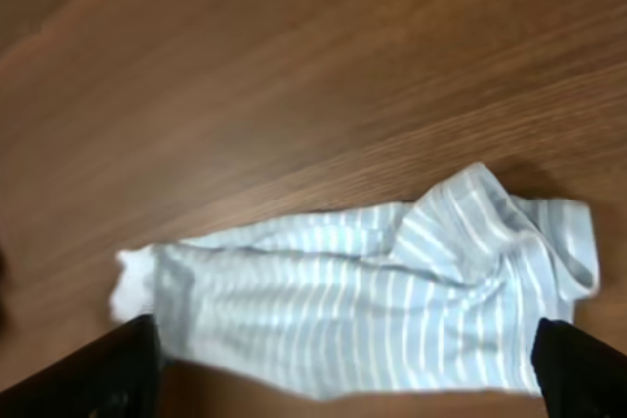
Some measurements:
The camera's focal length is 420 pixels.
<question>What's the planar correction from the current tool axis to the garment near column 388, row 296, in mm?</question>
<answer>right 17 millimeters / down 83 millimeters</answer>
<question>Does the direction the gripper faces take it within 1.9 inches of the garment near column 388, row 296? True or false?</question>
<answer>false</answer>
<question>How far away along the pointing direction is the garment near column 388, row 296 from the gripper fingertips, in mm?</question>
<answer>115 millimeters</answer>
